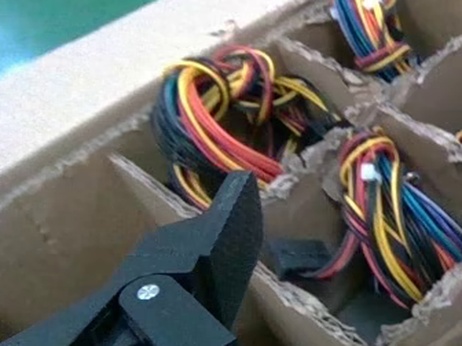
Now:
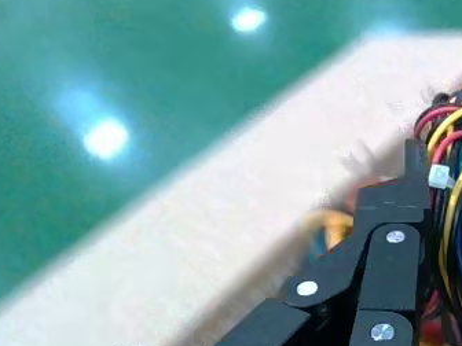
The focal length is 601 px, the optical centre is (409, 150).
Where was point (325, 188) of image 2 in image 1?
[190, 51]
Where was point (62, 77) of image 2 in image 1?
out of view
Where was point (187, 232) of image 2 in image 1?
[56, 86]
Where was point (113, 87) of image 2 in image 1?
[34, 27]
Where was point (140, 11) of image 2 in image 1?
out of view
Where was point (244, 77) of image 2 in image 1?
hidden
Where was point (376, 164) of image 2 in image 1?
[239, 38]
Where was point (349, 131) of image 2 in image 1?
[224, 14]
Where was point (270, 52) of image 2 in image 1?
hidden
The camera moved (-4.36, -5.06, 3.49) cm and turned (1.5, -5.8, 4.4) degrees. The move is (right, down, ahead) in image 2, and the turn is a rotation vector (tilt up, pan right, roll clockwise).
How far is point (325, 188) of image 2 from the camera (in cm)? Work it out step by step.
Match in image 1: (190, 51)
Lens distortion: small
With the camera's turn undone = (190, 51) rotated by (-1.5, 5.8, -4.4) degrees = (251, 84)
Parallax in y = 84 - 188 = -104 px
Pixels from centre = 84 - 150 = -66 px
Depth = (focal length * move down - pixels from centre * move ahead) / parallax = (601 * (-5.06) - (-66) * 3.49) / (-104) = (-3041.06 - (-230.34)) / (-104) = -2810.72 / (-104) = 27.0 cm
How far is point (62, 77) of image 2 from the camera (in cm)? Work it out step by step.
Match in image 1: out of view, so can't triangulate
Estimated depth: about 234.0 cm
